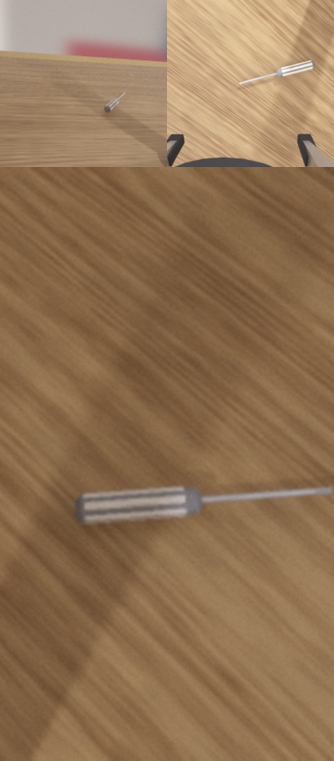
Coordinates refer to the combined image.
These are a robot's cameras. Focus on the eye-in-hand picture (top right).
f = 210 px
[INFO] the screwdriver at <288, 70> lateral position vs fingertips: 7.3 centimeters to the right
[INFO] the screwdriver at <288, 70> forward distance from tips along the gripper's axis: 26.5 centimeters
